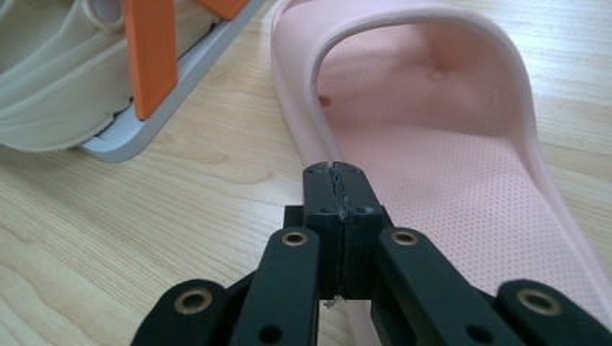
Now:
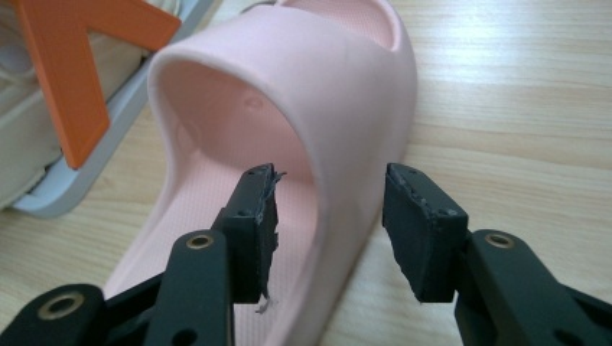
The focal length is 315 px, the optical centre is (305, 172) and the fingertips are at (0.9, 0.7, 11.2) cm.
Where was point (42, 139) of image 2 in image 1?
[116, 87]
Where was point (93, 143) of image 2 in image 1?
[160, 98]
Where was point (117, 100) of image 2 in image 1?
[185, 61]
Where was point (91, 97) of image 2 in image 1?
[167, 54]
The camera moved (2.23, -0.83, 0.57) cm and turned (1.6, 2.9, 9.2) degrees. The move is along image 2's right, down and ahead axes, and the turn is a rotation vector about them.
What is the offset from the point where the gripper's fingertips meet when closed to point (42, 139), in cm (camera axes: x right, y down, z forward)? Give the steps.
Same point in image 1: (116, 87)
Lens distortion: small
With the camera's turn undone = (116, 87) rotated by (-1.6, -2.9, -9.2) degrees = (84, 127)
Disparity in x = 84 − 42 = 42 px
Pixels from centre = 84 − 305 = -221 px
Depth = (focal length × move right − pixels from centre × move ahead) / disparity = (315 × 2.23 − (-221) × 0.57) / 42 = (702.45 − (-125.97)) / 42 = 828.42 / 42 = 19.7 cm
Right of the camera ≈ -16.6 cm
Down from the camera ≈ -2.1 cm
From the fingertips = (right, down, depth) − fingertips = (-16.6, -2.1, 19.7) − (0.9, 0.7, 11.2) = (-17.5, -2.8, 8.5) cm
Between the fingers? no
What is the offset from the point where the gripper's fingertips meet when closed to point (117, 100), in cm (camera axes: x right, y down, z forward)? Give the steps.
Same point in image 1: (185, 61)
Lens distortion: small
With the camera's turn undone = (185, 61) rotated by (-1.6, -2.9, -9.2) degrees = (152, 91)
Disparity in x = 152 − 117 = 35 px
Pixels from centre = 152 − 305 = -153 px
Depth = (focal length × move right − pixels from centre × move ahead) / disparity = (315 × 2.23 − (-153) × 0.57) / 35 = (702.45 − (-87.21)) / 35 = 789.66 / 35 = 22.6 cm
Right of the camera = (x − centre x) × depth / focal length = (117 − 305) × 22.6 / 315 = -13.5 cm
Down from the camera = (y − centre y) × depth / focal length = (100 − 172) × 22.6 / 315 = -5.2 cm
From the fingertips = (right, down, depth) − fingertips = (-13.5, -5.2, 22.6) − (0.9, 0.7, 11.2) = (-14.4, -5.9, 11.4) cm
Between the fingers? no
